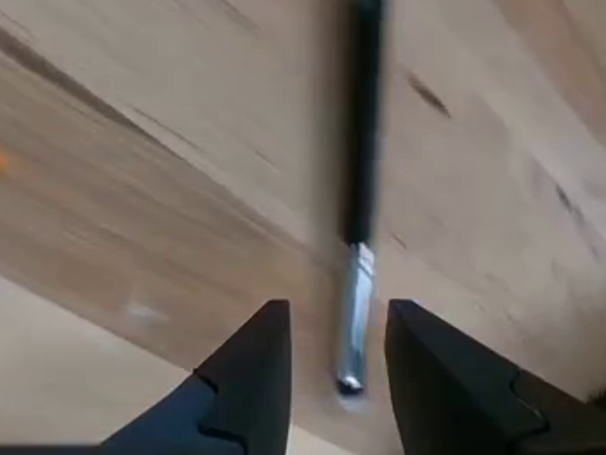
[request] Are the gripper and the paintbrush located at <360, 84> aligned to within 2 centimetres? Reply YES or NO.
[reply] NO
